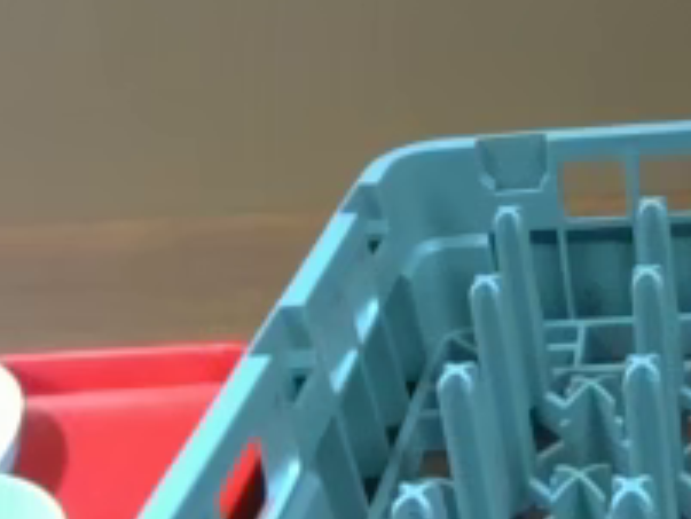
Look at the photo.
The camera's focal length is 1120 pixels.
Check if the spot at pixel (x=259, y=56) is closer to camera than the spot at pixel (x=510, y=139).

No.

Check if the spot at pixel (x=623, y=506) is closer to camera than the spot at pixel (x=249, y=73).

Yes.

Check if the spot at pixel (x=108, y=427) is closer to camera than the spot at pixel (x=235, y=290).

Yes.

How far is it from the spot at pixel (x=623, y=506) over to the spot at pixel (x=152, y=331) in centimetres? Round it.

About 37 cm.

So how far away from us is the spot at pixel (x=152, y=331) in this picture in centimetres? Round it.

About 59 cm.

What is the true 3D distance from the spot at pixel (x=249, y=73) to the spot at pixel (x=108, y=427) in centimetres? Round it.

About 23 cm.

